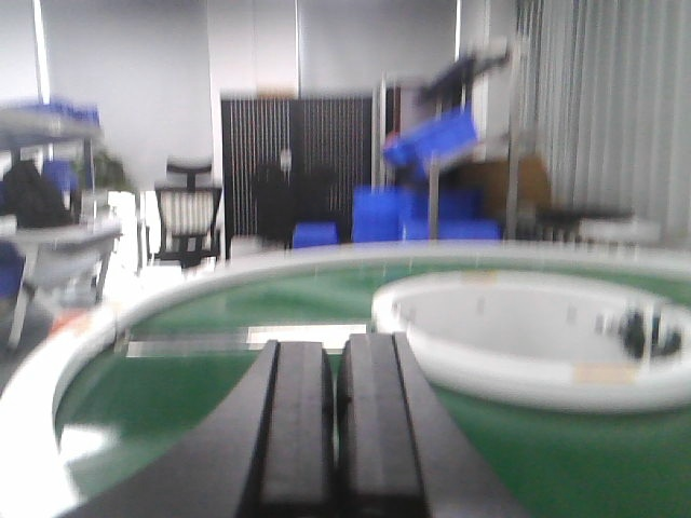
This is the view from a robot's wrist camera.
Judging by eye, the point at <447, 314> is 1250 mm from the camera.
Judging by eye, the point at <218, 283> is 1416 mm from the camera.
The scene depth at the point at <82, 422> is 666 mm.
The distance between the camera and the point at <524, 368> comes out to 730 mm.
In camera coordinates, the point at <324, 487> has a depth of 80 mm.
Seen from the camera, the point at <273, 467> lies at a depth of 85 mm.
